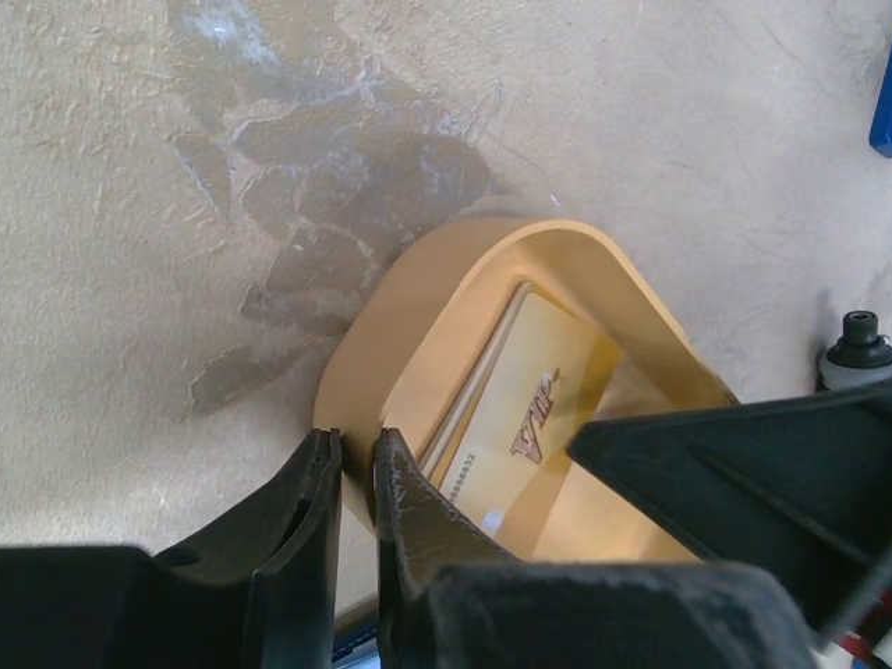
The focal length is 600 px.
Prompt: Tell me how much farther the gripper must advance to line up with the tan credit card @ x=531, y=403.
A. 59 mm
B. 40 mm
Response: B

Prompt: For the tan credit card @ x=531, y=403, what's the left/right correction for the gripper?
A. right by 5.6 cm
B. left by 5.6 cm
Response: A

